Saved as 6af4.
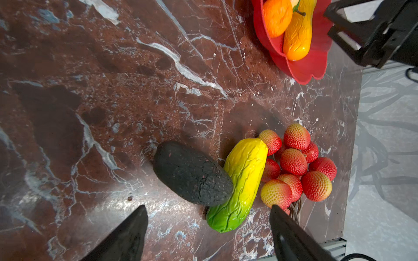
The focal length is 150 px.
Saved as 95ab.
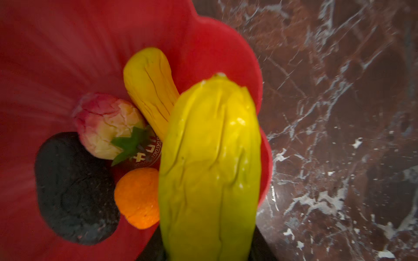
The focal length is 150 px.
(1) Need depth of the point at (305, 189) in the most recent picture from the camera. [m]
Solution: 0.185
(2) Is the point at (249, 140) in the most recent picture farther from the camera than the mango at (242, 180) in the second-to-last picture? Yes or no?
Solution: no
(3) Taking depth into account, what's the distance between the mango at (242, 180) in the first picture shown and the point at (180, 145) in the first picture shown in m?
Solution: 0.088
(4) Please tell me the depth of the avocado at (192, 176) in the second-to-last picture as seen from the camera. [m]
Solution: 0.133
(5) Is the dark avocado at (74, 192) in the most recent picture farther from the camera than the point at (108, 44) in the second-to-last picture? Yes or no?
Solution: no
